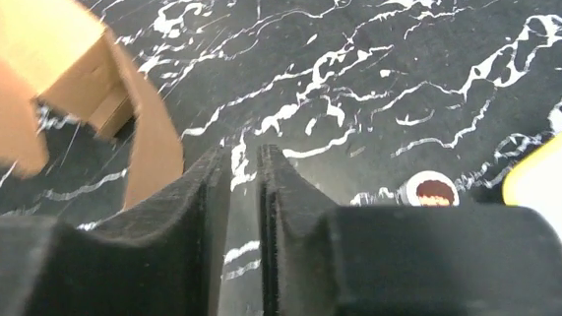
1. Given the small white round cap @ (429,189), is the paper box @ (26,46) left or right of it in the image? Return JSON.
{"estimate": "left"}
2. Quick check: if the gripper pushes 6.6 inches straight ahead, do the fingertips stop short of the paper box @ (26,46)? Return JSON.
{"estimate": false}
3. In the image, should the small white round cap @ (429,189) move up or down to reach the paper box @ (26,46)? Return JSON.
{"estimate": "up"}
